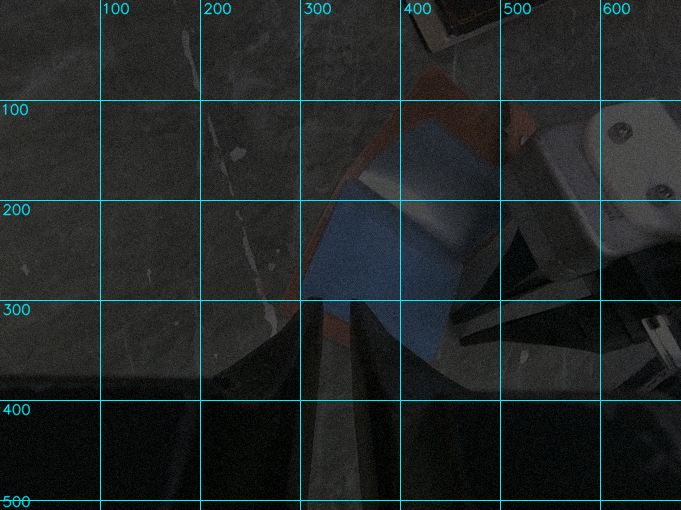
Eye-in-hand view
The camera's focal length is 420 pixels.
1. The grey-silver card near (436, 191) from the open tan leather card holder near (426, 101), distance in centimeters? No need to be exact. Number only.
5
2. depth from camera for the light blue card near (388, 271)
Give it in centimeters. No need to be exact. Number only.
24
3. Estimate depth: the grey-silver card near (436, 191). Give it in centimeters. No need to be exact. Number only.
24
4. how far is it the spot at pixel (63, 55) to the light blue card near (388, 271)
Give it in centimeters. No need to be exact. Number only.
19
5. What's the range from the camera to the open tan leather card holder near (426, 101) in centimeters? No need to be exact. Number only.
22
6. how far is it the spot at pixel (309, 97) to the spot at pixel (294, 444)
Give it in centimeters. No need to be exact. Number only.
20
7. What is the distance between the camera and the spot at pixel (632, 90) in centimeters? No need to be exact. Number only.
38
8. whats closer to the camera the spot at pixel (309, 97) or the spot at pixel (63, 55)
spot at pixel (63, 55)
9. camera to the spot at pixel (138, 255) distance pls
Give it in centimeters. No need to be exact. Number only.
19
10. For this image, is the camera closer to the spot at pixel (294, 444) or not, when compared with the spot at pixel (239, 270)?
Yes.
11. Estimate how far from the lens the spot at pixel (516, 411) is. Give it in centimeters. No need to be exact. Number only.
3
